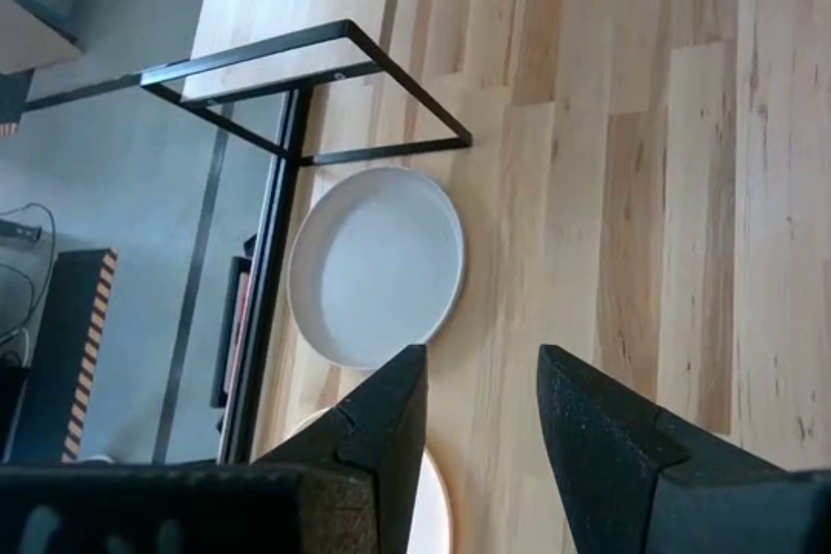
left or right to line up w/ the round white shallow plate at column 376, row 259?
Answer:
left
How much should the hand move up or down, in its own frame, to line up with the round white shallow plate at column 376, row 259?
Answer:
down: 0.084 metres
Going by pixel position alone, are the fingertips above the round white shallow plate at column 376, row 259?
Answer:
no
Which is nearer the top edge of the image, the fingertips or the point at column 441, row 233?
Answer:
the point at column 441, row 233
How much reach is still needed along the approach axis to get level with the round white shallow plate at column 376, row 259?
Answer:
0.348 metres
